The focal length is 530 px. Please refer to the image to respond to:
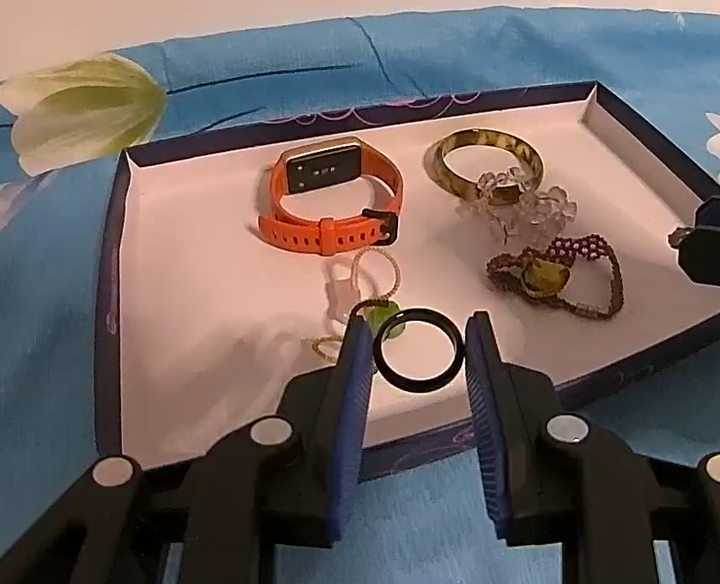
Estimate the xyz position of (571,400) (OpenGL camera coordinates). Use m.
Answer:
(0.073, -0.041, -0.174)

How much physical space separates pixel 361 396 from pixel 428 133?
221mm

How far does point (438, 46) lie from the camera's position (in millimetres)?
340

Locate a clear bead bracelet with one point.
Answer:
(523, 212)

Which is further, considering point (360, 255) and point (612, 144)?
point (612, 144)

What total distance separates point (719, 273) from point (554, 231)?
110mm

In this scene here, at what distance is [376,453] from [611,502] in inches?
3.79

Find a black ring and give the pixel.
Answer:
(417,352)

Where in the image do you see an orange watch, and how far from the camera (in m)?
[335,203], 0.264 m

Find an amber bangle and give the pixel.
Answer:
(486, 156)

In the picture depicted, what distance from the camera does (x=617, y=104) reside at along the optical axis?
289 millimetres

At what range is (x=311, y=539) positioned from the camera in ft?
0.247

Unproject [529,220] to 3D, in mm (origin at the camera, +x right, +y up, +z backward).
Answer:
(80, 33, -239)

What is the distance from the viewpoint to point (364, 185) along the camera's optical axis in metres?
0.272

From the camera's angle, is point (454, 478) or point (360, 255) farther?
point (360, 255)

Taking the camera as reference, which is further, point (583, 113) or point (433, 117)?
point (583, 113)

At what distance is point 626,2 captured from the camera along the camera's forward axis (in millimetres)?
371

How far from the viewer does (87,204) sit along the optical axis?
10.20 inches

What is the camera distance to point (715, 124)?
0.320m

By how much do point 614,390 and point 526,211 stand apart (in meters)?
0.098

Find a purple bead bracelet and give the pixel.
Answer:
[570,276]

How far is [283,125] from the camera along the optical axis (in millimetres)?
269
